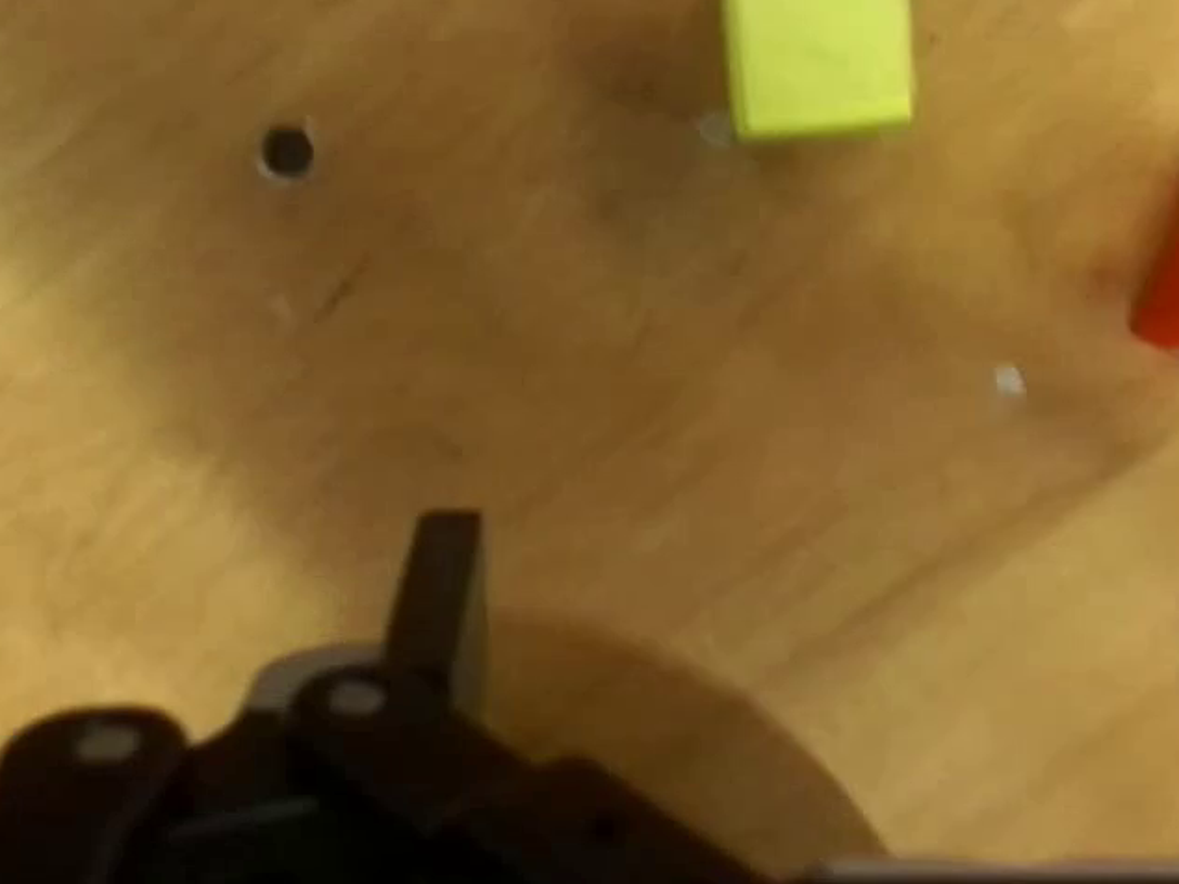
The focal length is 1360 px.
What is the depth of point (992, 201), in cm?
24.8
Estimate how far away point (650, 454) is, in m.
0.250
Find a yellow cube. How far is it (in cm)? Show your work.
Position in the image: (821, 45)
Opposite edges: (724, 27), (908, 14)
Span in the image = sqrt((908 - 724)^2 + (27 - 14)^2) = 184 px
True span: about 2.7 cm
Distance from the camera = focal length * true span / span in the image = 1360 * 2.7 / 184 = 20.0 cm
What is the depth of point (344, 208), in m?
0.240
